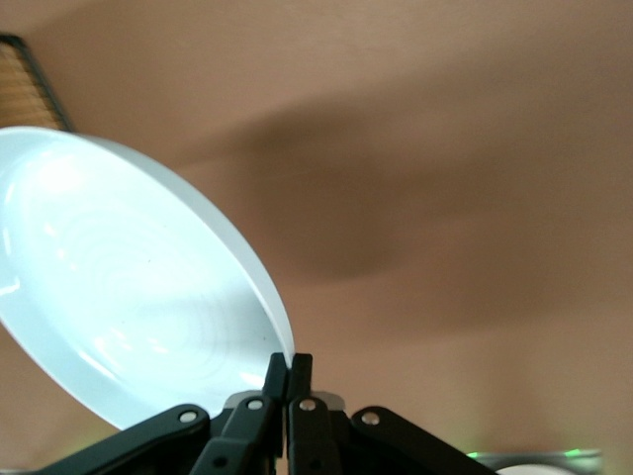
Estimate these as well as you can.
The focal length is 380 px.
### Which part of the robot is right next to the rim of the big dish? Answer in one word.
gripper

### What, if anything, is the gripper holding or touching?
The gripper is holding a white round dish by its rim.

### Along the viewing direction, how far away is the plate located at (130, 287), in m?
0.204 meters

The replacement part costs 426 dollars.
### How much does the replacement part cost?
426 dollars

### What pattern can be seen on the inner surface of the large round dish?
faint concentric rings

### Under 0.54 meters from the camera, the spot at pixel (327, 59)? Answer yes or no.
Yes

